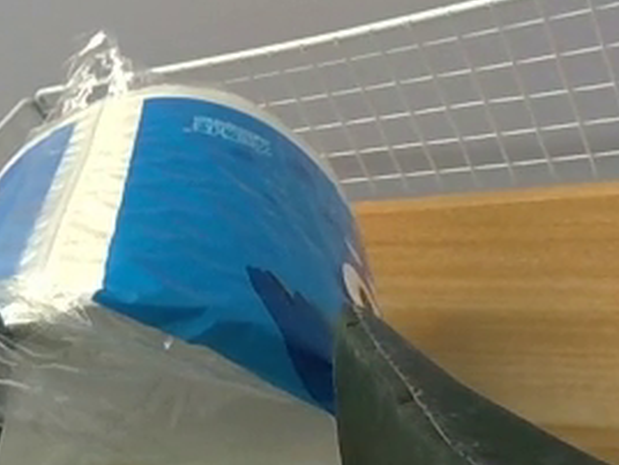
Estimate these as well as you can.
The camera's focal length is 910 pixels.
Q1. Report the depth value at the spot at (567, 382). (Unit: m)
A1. The depth is 0.241 m.

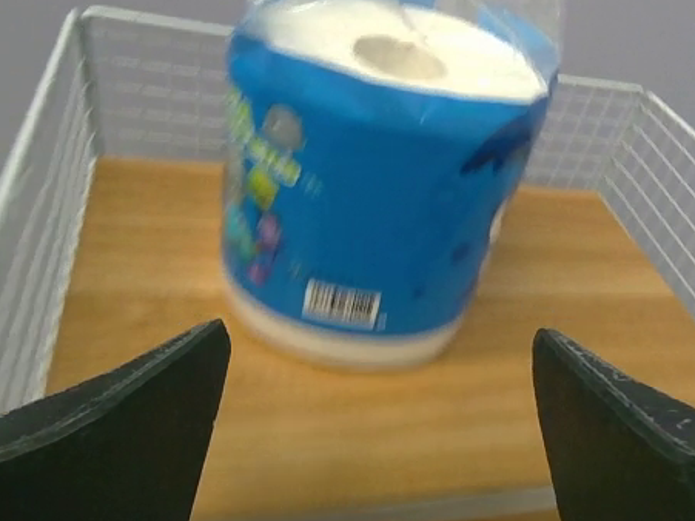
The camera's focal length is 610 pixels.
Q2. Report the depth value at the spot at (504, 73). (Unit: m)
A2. The depth is 0.184 m.

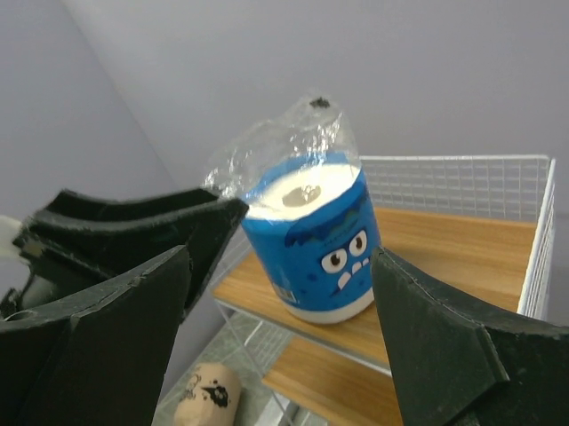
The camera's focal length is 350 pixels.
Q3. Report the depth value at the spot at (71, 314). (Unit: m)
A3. The depth is 0.075 m.

